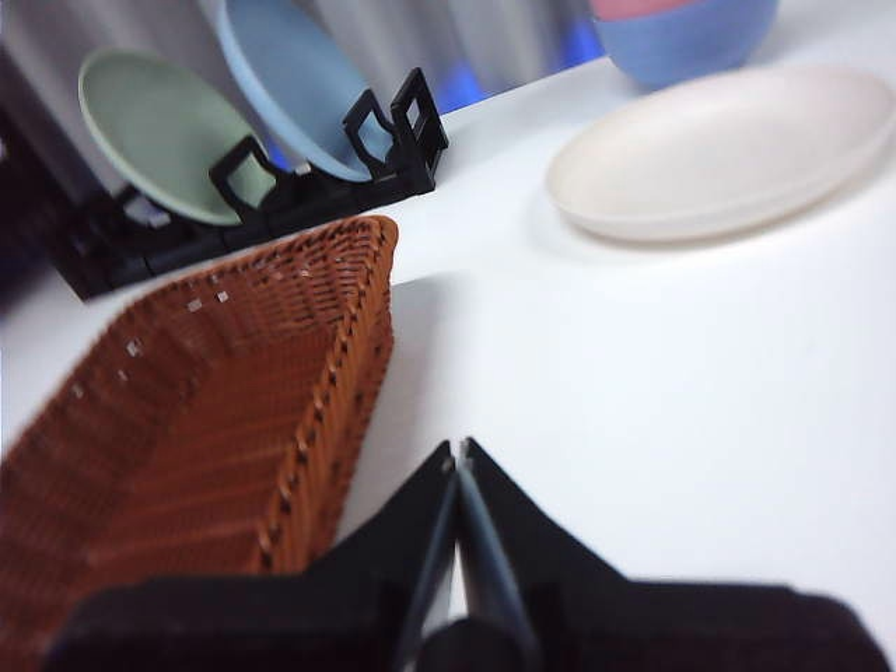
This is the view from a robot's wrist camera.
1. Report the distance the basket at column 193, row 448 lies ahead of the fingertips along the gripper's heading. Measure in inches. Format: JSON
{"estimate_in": 7.7}
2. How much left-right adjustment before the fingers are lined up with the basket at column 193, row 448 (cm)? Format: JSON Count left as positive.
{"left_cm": 14.9}
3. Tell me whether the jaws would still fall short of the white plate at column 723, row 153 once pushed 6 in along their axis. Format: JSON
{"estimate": true}
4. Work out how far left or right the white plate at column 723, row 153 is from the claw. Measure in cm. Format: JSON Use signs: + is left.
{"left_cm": -17.3}
